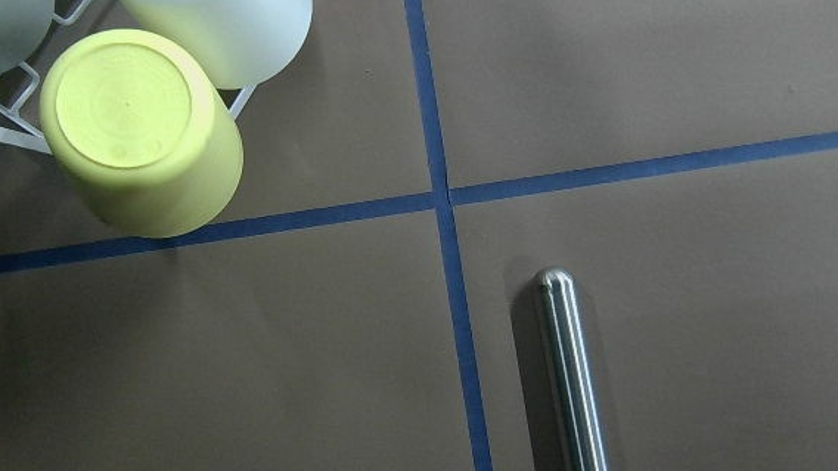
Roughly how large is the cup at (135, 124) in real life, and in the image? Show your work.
True size ~ 8.7 cm
Opposite edges: (81, 40), (200, 224)
Apparent size = sqrt((200 - 81)**2 + (224 - 40)**2) = 219 px
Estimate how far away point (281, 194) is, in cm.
38.7
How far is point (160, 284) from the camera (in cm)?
38.5
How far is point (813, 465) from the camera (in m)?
0.378
